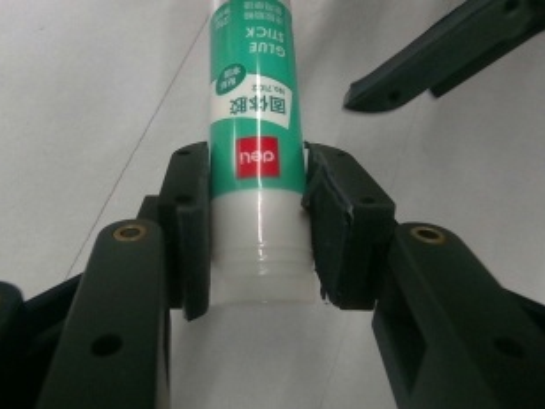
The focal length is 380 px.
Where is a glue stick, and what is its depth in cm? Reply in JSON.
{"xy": [260, 252], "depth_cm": 7.9}
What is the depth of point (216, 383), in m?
0.121
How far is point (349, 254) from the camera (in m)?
0.072
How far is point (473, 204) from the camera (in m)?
0.146
